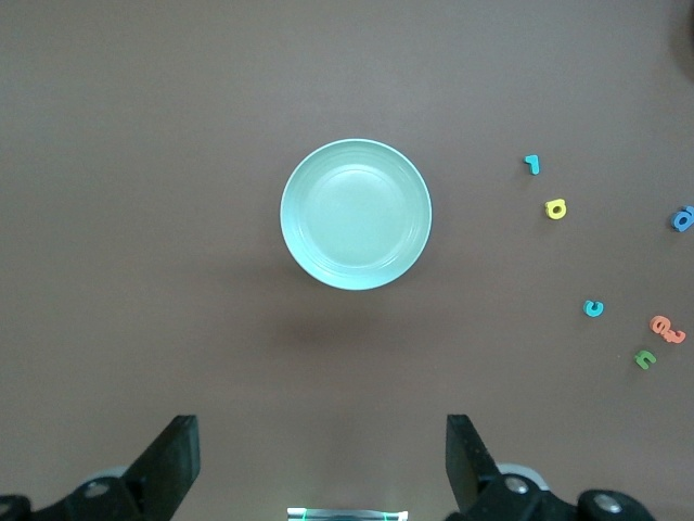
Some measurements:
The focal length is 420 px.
* **width of the green plate at pixel 355,211 in scene:** 8 inches
